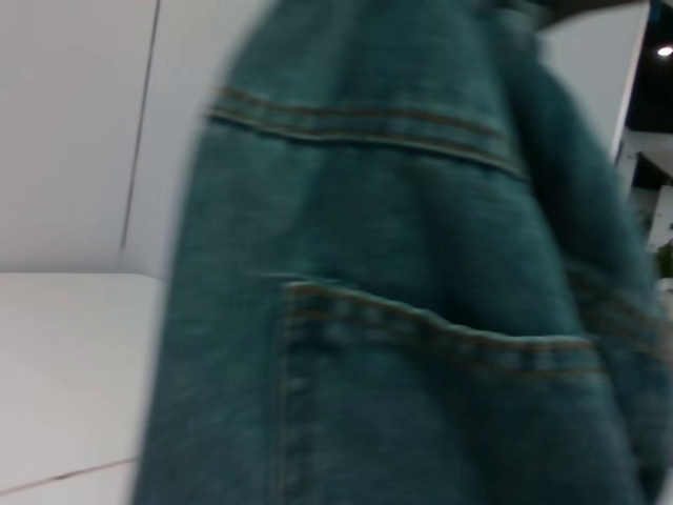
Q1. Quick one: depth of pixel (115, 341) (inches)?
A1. 26.3in from the camera.

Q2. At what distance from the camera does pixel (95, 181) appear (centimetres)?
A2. About 99.1cm.

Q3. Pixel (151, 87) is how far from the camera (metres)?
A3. Approximately 0.997m.

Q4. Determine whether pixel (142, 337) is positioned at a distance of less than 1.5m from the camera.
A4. yes

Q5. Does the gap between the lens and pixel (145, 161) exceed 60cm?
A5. yes

